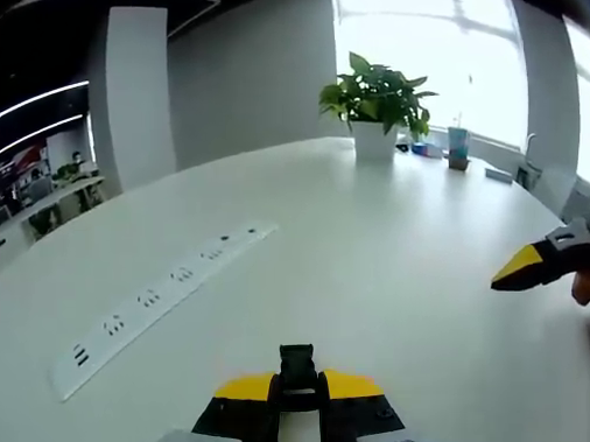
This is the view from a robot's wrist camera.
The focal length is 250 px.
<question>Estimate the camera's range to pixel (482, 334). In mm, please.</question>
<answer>Depth: 129 mm.</answer>
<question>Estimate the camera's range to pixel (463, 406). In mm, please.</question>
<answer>Depth: 84 mm.</answer>
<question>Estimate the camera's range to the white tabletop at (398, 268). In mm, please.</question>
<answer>Depth: 213 mm.</answer>
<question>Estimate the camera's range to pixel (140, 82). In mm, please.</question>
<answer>Depth: 1863 mm.</answer>
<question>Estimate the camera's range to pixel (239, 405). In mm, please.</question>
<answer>Depth: 66 mm.</answer>
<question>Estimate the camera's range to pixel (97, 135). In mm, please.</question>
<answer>Depth: 1880 mm.</answer>
